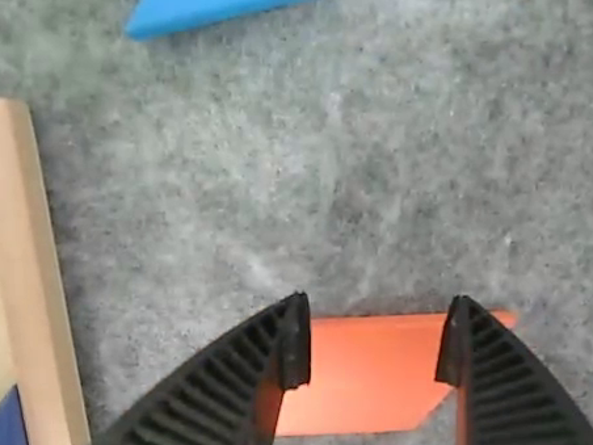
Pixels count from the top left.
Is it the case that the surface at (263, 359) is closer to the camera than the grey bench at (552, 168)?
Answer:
yes
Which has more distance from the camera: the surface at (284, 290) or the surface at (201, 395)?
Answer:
The surface at (284, 290) lies farther out.
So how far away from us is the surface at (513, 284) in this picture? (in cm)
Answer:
13.8 cm.
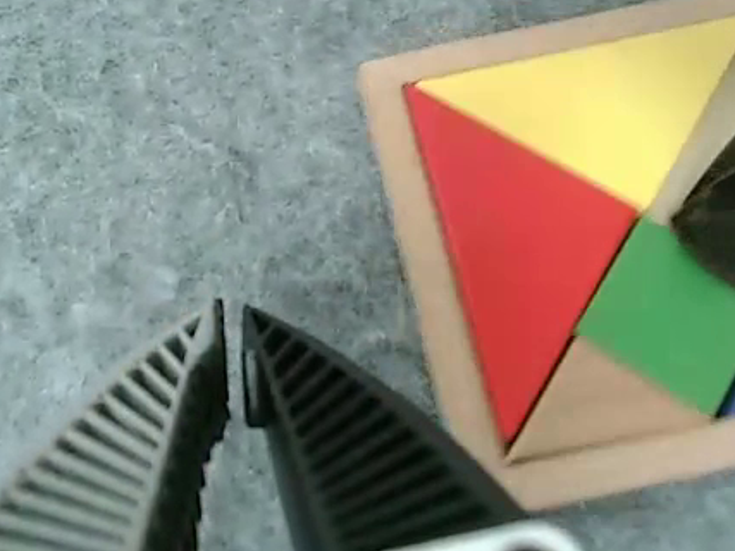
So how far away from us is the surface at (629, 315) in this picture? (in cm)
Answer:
18.8 cm.
